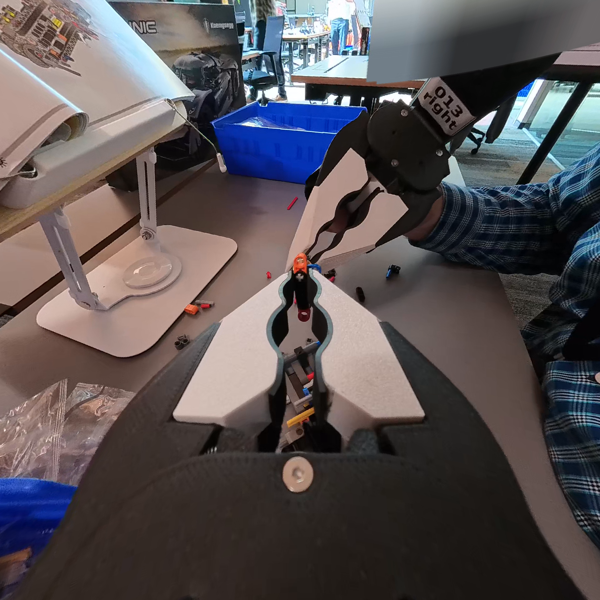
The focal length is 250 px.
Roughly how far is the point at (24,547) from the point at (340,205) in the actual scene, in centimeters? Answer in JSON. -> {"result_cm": 27.3}
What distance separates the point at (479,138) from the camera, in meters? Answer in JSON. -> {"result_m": 2.737}
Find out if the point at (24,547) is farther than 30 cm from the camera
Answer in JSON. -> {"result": false}
